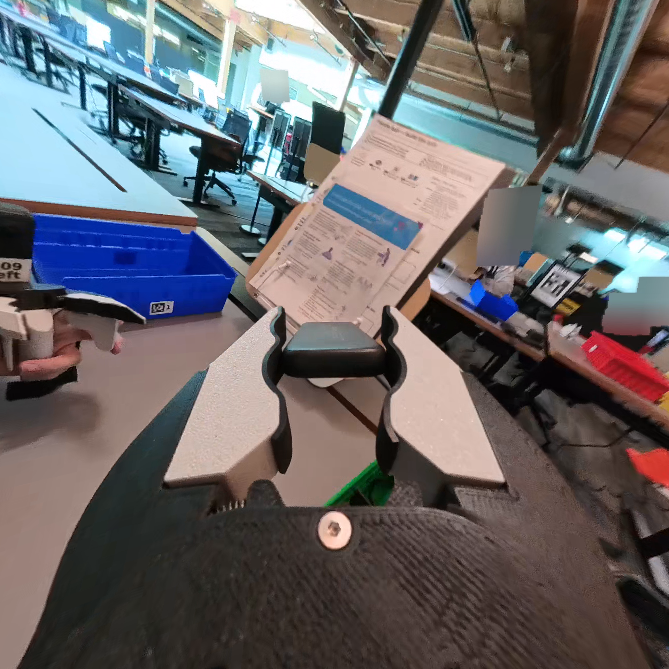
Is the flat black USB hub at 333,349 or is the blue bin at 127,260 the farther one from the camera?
The blue bin
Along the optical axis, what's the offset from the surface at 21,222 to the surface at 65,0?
Around 152.1 inches
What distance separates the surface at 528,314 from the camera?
Around 90.0 inches
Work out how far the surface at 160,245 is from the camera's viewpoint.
Around 25.7 inches
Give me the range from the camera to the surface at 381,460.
Around 3.1 inches
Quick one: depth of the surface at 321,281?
Around 21.0 inches
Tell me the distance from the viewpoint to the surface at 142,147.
Around 152.4 inches
